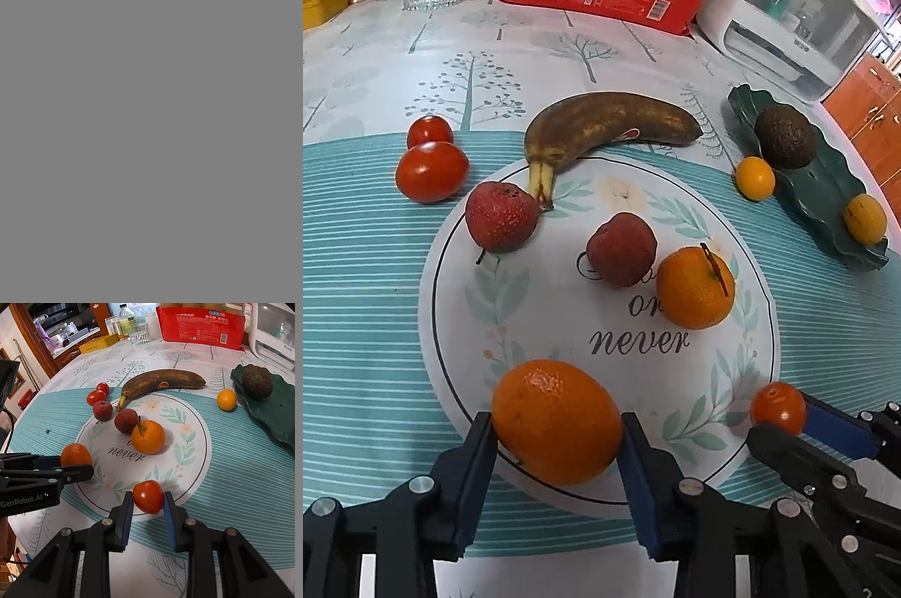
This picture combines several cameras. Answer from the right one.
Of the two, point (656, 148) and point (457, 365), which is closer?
point (457, 365)

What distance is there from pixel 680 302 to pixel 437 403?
0.369 feet

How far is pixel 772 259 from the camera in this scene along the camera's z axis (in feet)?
0.72

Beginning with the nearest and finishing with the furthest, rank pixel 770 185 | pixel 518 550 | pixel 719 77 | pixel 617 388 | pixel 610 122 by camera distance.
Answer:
pixel 518 550
pixel 617 388
pixel 610 122
pixel 770 185
pixel 719 77

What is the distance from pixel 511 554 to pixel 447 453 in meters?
0.06

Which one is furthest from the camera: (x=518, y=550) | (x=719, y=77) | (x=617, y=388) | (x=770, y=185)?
(x=719, y=77)

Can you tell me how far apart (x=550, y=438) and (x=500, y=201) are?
0.10 m

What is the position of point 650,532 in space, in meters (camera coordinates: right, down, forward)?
(0.013, 0.053, 0.065)

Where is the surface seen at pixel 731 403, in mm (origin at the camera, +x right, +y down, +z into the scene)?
(70, 52, 163)

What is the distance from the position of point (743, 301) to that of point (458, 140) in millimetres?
197

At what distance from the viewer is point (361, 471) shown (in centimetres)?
9.6

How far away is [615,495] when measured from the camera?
0.13m

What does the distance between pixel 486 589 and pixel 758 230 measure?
26.8 cm

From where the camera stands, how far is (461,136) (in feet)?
0.59

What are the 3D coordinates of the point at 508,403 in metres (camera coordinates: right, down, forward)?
(-0.028, 0.031, 0.095)

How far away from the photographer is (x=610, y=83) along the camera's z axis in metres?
0.25

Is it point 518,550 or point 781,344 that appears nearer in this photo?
point 518,550

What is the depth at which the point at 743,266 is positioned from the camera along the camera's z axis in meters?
0.21

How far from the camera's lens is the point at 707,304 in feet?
0.48

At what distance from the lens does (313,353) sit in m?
0.11

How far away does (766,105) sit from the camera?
32.0cm

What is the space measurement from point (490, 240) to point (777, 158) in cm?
25.7
